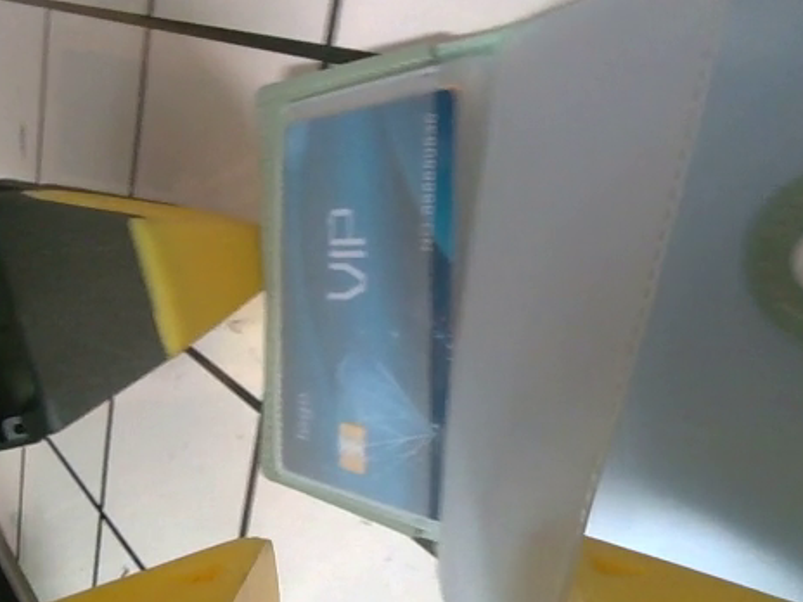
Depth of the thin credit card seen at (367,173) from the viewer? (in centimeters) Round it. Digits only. 15
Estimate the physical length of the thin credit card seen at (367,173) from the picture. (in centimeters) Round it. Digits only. 9
